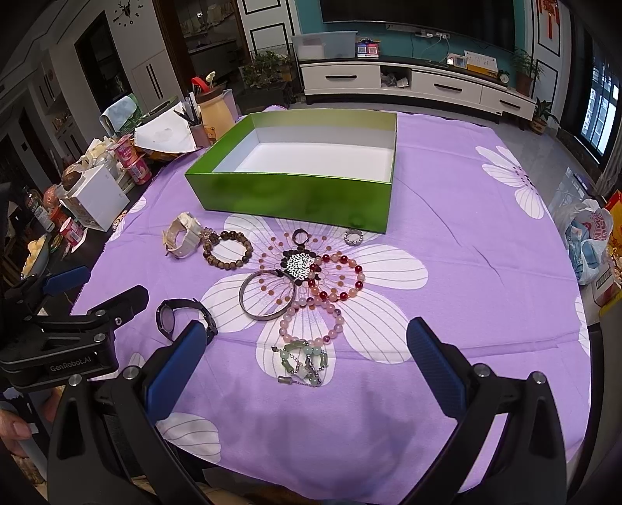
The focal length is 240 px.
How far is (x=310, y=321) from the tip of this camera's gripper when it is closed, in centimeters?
10.0

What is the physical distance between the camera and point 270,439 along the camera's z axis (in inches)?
6.31

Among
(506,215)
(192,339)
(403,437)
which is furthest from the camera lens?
(506,215)

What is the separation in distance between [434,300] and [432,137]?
14.33 inches

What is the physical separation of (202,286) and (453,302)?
0.926 feet

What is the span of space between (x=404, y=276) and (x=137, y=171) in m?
0.595

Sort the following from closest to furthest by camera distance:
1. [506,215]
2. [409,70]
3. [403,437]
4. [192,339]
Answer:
[192,339], [403,437], [506,215], [409,70]

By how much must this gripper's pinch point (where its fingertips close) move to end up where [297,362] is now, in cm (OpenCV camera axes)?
(-1.0, 6.3, 7.2)

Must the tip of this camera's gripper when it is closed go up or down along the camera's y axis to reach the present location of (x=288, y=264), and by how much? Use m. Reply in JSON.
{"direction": "up", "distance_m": 0.023}

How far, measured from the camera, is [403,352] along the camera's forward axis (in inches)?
7.53

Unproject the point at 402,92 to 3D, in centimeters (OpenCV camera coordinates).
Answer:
(73.3, -123.0, 142.8)

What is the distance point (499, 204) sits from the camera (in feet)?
0.903

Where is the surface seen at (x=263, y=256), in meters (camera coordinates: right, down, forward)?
(-0.052, 0.005, 0.281)

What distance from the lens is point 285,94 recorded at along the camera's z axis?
155.7cm

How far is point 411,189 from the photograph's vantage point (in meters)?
0.313

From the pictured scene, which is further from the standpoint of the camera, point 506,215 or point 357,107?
point 357,107

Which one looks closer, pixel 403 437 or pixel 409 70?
pixel 403 437

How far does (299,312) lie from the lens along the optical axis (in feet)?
0.763

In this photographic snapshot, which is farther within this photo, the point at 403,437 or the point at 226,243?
the point at 226,243

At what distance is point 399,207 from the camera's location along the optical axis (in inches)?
11.67

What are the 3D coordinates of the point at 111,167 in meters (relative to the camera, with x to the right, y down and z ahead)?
(-0.539, -0.236, 0.462)

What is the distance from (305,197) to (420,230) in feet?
0.477

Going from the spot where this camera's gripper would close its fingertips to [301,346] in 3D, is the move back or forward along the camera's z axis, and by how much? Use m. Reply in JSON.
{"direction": "forward", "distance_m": 0.079}

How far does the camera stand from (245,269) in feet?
0.895

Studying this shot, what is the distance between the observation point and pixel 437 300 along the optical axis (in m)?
0.214

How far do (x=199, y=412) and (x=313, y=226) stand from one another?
0.825ft

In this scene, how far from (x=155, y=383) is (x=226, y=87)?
389.8 cm
